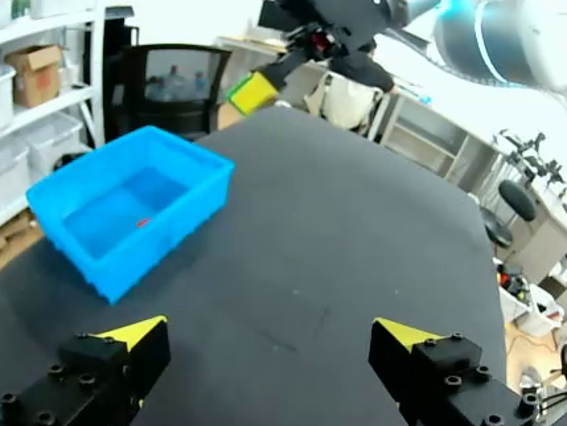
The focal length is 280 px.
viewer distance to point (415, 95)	7 feet
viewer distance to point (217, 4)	7 feet
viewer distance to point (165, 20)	6 feet
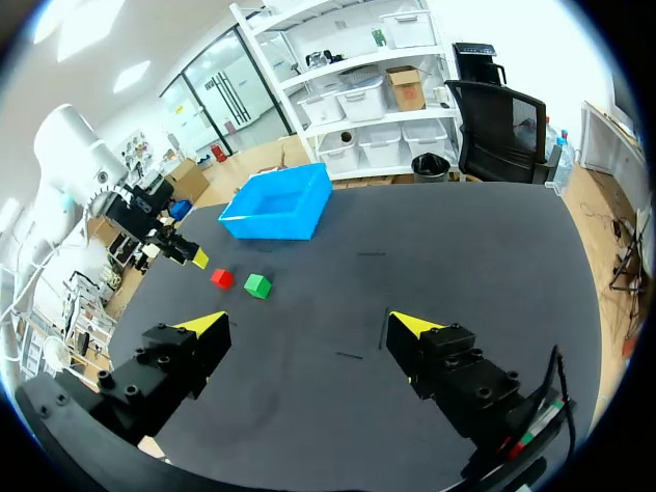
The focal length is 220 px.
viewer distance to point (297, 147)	8 feet
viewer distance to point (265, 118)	10 feet
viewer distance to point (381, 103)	4 feet
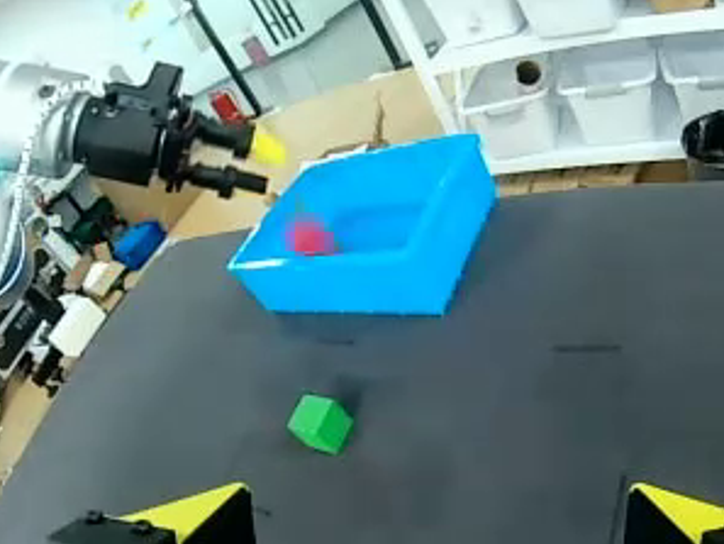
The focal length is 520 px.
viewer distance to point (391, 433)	1 foot
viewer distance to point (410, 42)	5 feet
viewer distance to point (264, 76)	13 feet
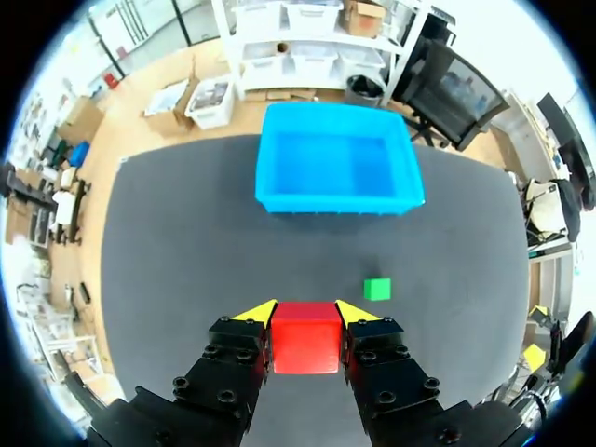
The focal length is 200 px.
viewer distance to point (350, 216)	1 foot
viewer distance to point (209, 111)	3 feet
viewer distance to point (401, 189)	1 foot
